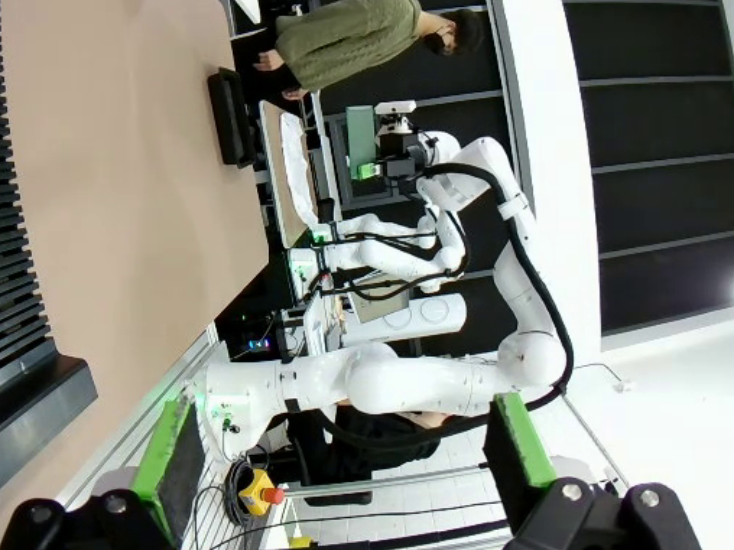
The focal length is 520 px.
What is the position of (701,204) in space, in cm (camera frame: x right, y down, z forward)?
(371.2, -75.7, 494.8)

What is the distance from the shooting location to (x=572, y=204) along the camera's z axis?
478.3 cm

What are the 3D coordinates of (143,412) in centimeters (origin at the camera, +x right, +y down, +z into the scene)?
(-34.4, 21.5, 74.3)

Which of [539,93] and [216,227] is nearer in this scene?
[216,227]

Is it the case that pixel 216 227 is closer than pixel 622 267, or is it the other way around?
pixel 216 227

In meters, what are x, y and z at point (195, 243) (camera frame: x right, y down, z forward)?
(-0.240, -0.044, 0.706)

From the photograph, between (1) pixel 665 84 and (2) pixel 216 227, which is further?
(1) pixel 665 84

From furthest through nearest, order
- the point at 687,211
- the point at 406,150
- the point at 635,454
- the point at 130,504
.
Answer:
the point at 687,211, the point at 635,454, the point at 406,150, the point at 130,504

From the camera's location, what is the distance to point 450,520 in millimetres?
3298

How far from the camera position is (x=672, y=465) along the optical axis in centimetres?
327.9

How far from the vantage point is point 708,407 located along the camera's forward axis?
376.6cm

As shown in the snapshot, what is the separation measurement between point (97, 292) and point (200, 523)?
1.988 ft

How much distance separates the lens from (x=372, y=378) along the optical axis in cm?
96.7

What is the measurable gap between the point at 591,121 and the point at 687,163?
1.257 metres

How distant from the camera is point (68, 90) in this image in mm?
403

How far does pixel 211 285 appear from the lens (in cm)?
75.3

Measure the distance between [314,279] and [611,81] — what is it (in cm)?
408.5

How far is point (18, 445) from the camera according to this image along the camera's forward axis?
0.774ft

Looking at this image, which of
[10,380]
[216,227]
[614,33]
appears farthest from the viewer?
[614,33]

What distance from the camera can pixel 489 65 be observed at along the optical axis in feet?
15.281

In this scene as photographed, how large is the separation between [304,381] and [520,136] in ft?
14.079

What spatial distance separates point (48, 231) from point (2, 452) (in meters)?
0.199

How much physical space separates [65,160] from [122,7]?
0.827ft
